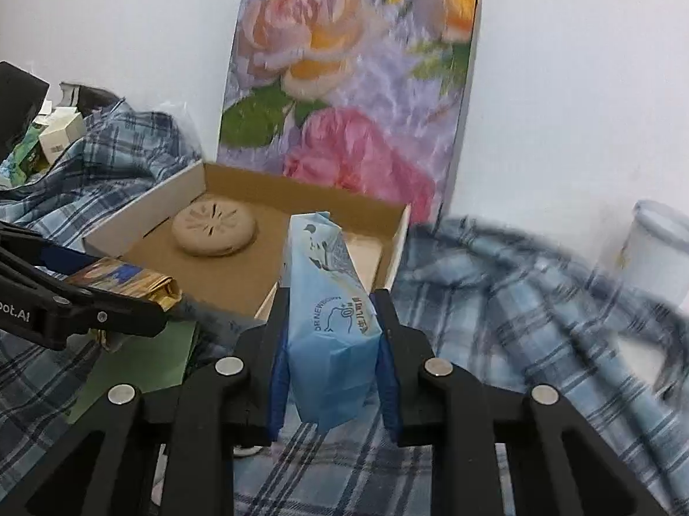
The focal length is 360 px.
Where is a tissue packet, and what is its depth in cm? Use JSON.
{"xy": [333, 331], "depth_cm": 9.1}
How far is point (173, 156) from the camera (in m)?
0.464
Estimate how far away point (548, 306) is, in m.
0.229
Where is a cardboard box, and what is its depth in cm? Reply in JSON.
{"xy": [239, 284], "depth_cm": 27.6}
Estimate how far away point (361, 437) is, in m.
0.166
